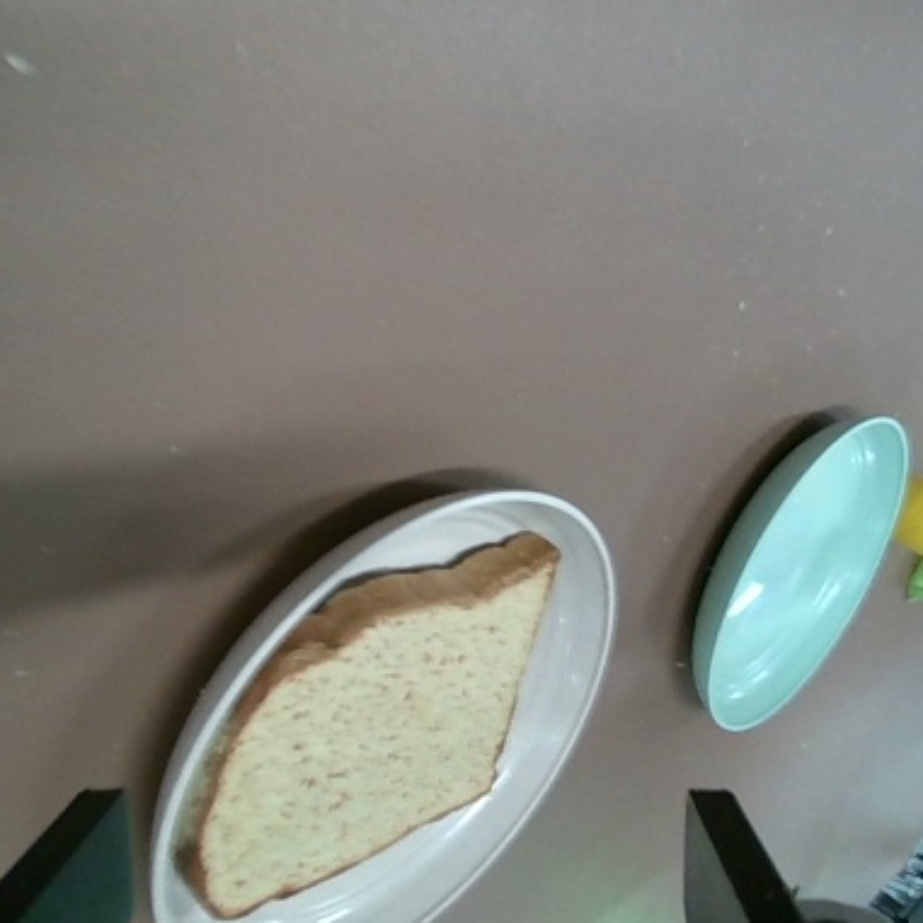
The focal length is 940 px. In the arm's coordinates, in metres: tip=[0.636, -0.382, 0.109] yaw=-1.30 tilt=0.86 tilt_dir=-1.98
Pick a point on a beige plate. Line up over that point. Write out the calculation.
Beige plate: at (572, 686)
Going straight down, the gripper lands at: (118, 518)
Gap right in the picture: about 0.157 m
Gap up in the picture: about -0.161 m
Picture right, in the arm's axes = (cos(yaw), sin(yaw)) = (cos(-1.30), sin(-1.30)) = (0.267, -0.964)
Picture up, in the arm's axes = (-sin(yaw), cos(yaw)) = (0.964, 0.267)
Move = gap right * picture right + gap up * picture up = 0.157 * (0.267, -0.964) + (-0.161) * (0.964, 0.267) = (-0.113, -0.194) m
New position = tip + move = (0.636, -0.382) + (-0.113, -0.194) = (0.523, -0.576) m
Distance to move = sqrt((-0.113)^2 + (-0.194)^2) = 0.225 m
Lined up already (within 0.02 m)? 0.225 >= 0.02, so no
